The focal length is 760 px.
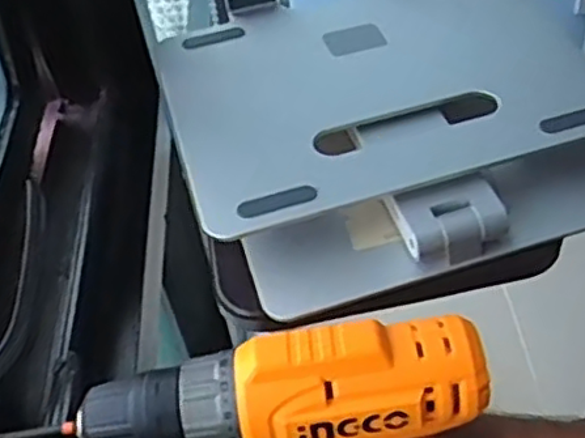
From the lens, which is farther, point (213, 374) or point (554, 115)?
point (554, 115)

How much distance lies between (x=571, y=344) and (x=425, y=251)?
66.9cm

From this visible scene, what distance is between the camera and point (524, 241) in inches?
16.96

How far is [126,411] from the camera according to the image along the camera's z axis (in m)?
0.353

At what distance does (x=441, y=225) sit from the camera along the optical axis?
0.414 m

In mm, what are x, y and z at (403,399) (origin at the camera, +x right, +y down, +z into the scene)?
(50, 81, 340)

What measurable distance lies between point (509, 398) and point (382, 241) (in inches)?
27.70

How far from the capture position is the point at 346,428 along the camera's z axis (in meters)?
0.344

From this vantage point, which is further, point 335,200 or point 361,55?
point 361,55

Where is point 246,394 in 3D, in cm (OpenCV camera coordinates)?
(-2.0, 7.8, 34.1)

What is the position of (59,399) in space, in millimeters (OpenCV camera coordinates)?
(-115, 89, 390)

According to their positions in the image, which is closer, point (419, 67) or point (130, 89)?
point (419, 67)

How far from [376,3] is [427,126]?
136mm

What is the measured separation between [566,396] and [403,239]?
28.32 inches

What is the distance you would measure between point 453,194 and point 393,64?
0.405 feet

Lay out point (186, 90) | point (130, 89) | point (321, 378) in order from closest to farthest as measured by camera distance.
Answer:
point (321, 378), point (186, 90), point (130, 89)

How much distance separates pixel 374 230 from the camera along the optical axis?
1.460ft

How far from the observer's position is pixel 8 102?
1.631 feet

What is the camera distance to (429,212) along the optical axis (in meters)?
0.421

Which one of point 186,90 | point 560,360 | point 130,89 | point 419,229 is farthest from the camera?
point 560,360

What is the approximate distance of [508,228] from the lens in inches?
16.87

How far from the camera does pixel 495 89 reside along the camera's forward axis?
47.0 centimetres

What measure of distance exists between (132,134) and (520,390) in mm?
728
